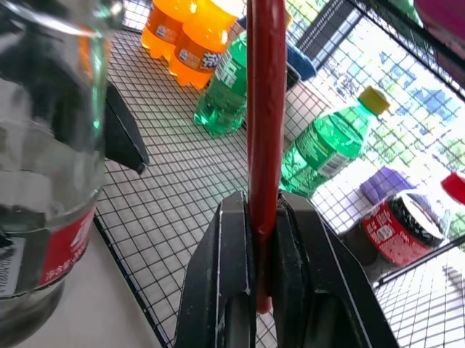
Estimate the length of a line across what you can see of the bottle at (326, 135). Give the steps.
Real span ≈ 5.6 cm
Opposite edges: (314, 119), (349, 163)
Span in the image = √((349 − 314)² + (163 − 119)²) = 56 px
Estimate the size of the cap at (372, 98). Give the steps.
Real span ≈ 2.8 cm
Opposite edges: (364, 90), (384, 110)
Span in the image = √((384 − 364)² + (110 − 90)²) = 28 px
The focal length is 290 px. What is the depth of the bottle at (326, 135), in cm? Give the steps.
Depth = focal length × real span / span in the image = 290 × 5.6 / 56 = 29.0 cm
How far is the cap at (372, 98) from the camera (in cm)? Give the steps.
Depth = focal length × real span / span in the image = 290 × 2.8 / 28 = 29.0 cm
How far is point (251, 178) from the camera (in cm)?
6.7
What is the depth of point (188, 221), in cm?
23.7
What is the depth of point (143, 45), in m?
0.37
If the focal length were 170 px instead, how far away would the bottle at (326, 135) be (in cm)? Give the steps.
Depth = focal length × real span / span in the image = 170 × 5.6 / 56 = 17.0 cm
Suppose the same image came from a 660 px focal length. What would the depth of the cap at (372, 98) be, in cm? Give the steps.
Depth = focal length × real span / span in the image = 660 × 2.8 / 28 = 66.0 cm
